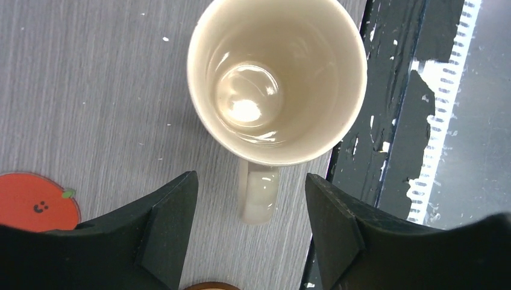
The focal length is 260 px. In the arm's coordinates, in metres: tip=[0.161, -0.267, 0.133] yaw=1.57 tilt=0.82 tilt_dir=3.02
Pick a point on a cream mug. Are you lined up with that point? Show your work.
Cream mug: pixel (304, 72)
Spot straight below the gripper: (236, 156)
Gap right in the picture ≈ 0.042 m
Gap up in the picture ≈ 0.068 m
Picture right, in the arm's axes = (cos(yaw), sin(yaw)) = (cos(1.57), sin(1.57)) = (0.001, 1.000)
Picture up, in the arm's axes = (-sin(yaw), cos(yaw)) = (-1.000, 0.001)
Move = gap right × picture right + gap up × picture up = 0.042 × (0.001, 1.000) + 0.068 × (-1.000, 0.001) = (-0.068, 0.042) m
Target = tip + move = (0.161, -0.267) + (-0.068, 0.042) = (0.093, -0.225) m
Distance to move = √((-0.068)² + 0.042²) = 0.080 m
Lined up (within 0.02 m)? 0.080 ≥ 0.02, so no
